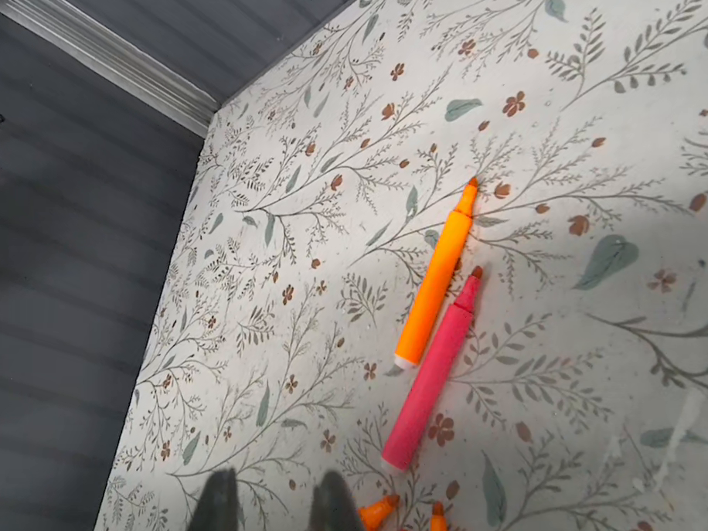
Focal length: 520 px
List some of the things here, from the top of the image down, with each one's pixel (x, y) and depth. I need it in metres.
orange marker: [420, 323]; 0.321 m
pink marker: [436, 368]; 0.300 m

